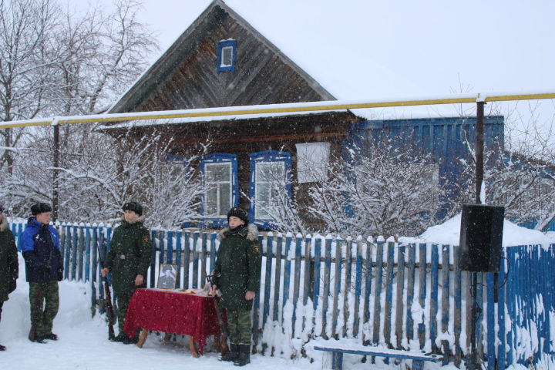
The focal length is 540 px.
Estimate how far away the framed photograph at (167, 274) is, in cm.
678.9
